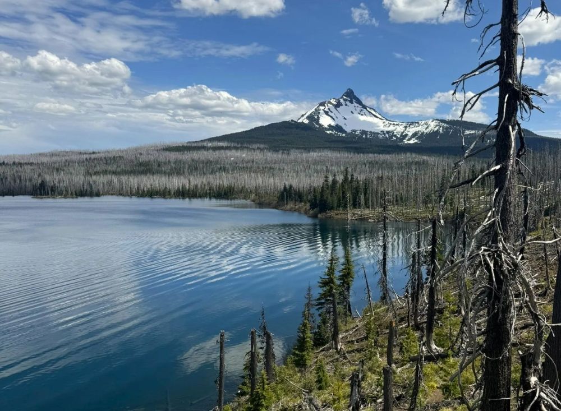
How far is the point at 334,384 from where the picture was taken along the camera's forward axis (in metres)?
21.3

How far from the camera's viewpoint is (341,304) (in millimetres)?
37344

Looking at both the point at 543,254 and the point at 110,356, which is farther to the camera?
the point at 543,254

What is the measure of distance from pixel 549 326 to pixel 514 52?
15.0 feet

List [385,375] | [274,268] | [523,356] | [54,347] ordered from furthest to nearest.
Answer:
1. [274,268]
2. [54,347]
3. [385,375]
4. [523,356]

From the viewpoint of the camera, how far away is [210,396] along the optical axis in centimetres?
2489

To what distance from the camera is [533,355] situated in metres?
7.41

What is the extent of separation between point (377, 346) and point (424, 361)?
217 inches

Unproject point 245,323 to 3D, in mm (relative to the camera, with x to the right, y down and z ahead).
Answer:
(-3012, 10334, 35719)

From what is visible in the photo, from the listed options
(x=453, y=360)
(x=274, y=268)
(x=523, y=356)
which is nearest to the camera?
(x=523, y=356)

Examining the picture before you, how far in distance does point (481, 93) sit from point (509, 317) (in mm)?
3539

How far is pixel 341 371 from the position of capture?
24.2m

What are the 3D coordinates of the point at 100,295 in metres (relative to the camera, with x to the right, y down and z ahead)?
(-18.38, 9.20, 41.69)

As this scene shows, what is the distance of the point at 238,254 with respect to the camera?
6272 cm

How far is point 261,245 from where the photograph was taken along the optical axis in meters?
70.1

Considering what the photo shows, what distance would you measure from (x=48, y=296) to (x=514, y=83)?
45.0 m

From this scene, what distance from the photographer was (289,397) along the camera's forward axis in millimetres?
21859

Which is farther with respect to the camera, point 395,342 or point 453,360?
point 395,342

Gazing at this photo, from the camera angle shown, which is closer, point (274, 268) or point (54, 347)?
point (54, 347)

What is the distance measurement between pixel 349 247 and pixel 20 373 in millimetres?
50557

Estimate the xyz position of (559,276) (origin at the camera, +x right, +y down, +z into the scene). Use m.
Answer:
(5.33, 1.35, 7.83)

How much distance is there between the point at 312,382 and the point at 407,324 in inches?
432

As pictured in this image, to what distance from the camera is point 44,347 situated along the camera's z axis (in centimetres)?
3017
